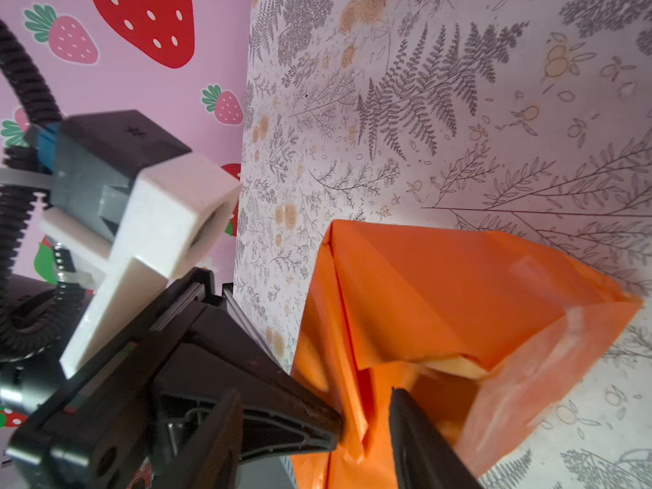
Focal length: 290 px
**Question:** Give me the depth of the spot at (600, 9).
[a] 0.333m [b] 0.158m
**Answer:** [b] 0.158m

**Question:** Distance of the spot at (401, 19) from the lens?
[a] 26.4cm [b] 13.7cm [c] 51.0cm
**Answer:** [a] 26.4cm

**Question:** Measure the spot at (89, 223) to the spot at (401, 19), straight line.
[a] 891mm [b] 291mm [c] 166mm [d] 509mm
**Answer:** [b] 291mm

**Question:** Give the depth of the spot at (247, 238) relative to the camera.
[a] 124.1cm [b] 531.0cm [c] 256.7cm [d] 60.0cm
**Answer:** [d] 60.0cm

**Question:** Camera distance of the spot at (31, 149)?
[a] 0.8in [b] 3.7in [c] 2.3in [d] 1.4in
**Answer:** [b] 3.7in

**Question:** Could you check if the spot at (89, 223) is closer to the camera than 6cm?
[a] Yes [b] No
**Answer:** [b] No

